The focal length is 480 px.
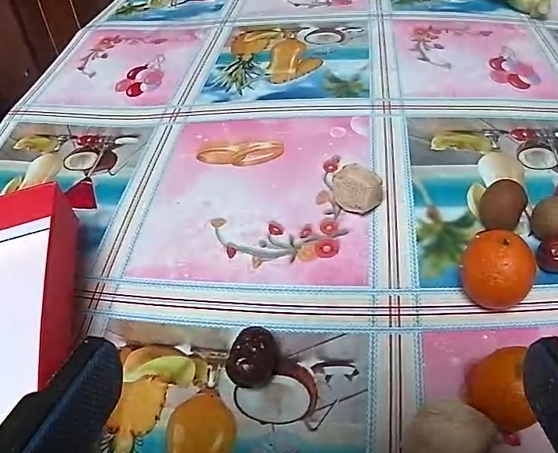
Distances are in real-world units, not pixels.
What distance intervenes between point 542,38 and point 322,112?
22.2 centimetres

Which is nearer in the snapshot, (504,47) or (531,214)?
(531,214)

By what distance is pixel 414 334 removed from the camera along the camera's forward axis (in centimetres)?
19.5

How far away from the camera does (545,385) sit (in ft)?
0.297

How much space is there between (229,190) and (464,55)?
8.44 inches

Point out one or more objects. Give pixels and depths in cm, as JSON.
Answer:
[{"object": "dark red date", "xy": [253, 356], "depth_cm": 18.4}, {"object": "orange", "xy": [491, 387], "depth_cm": 15.1}]

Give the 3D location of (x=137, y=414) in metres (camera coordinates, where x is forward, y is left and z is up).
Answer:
(0.186, 0.061, -0.079)

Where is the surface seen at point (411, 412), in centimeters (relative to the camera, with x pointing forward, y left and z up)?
(17.2, -5.0, -7.3)

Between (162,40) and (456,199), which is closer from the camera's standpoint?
(456,199)

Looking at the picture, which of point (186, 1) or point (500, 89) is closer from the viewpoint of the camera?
point (500, 89)

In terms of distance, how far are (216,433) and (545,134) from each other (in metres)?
0.253

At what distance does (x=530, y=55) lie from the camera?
0.328 meters

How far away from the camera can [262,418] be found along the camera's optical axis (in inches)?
7.06

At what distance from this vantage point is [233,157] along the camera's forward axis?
28.7 cm

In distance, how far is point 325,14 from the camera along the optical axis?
410 mm

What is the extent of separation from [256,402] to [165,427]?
0.039 meters

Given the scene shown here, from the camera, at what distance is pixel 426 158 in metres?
0.264

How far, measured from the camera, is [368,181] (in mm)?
234
